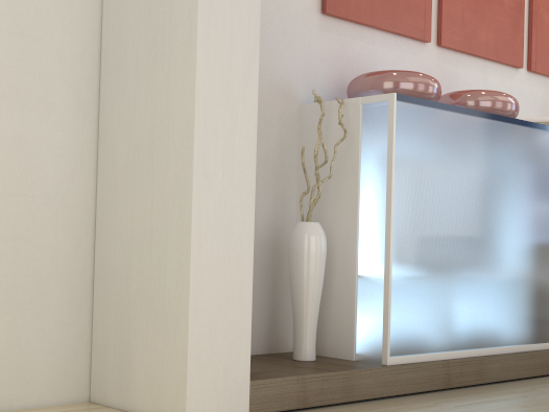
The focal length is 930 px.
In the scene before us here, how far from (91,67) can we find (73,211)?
26.8 inches

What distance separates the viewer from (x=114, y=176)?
4223mm

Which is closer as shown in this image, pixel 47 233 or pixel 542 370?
pixel 47 233

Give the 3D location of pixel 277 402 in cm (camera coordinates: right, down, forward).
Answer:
(1, 88, 413)

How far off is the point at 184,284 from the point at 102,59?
1.22 m

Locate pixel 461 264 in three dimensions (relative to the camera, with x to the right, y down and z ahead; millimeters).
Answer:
(1039, 326, 5176)

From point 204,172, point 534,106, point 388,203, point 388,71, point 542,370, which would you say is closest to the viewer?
point 204,172

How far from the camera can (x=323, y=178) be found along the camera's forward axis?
510 cm

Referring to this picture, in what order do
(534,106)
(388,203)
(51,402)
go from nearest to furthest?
(51,402) → (388,203) → (534,106)

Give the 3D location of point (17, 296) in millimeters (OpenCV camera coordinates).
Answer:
(-1135, 400, 4035)

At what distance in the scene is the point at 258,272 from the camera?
503cm

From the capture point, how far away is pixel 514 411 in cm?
443

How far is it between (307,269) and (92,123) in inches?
52.0

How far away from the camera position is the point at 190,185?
3819mm

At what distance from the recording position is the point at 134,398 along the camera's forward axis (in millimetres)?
4030

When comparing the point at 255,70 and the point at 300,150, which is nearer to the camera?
the point at 255,70

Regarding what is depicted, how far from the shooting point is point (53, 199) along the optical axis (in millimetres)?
4170

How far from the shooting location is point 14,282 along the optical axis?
403cm

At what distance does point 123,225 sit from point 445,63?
295cm

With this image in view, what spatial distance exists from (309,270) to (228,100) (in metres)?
1.19

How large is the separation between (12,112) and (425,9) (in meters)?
3.03

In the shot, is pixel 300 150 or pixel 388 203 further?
pixel 300 150

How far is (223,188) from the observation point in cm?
392
